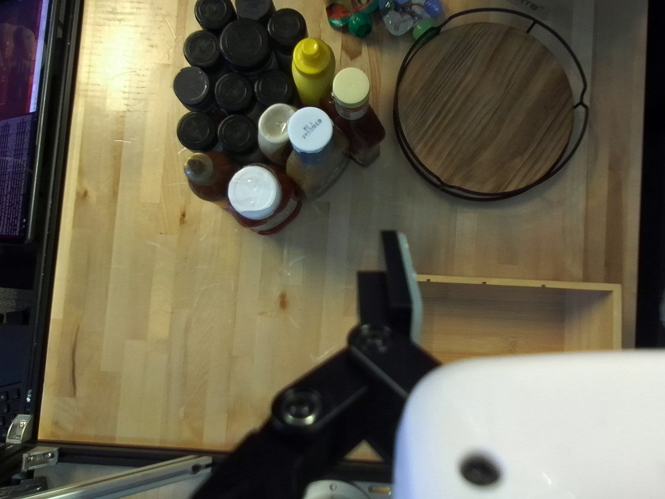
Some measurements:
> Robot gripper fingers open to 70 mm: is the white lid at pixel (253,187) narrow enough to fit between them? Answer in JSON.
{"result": true}
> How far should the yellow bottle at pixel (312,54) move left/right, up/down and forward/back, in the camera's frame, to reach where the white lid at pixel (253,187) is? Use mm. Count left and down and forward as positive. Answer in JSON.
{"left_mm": 59, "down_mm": 138, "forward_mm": -7}
